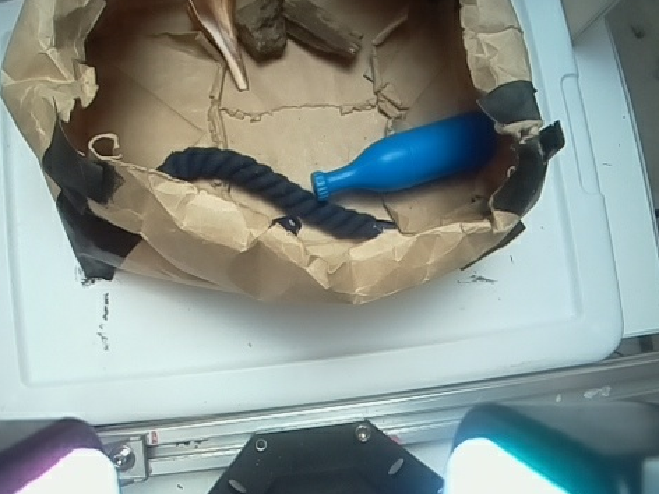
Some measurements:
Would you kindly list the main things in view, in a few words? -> Paper bag, blue bottle, dark rope, brown chunks, black tape
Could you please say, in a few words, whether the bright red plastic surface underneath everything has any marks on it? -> It's white, not red, with dark marks.
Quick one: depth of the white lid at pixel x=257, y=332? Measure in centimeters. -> About 28.9 cm.
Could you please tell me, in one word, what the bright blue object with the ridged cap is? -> Bottle
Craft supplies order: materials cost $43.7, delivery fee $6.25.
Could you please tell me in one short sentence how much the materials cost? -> The materials cost $43.7.
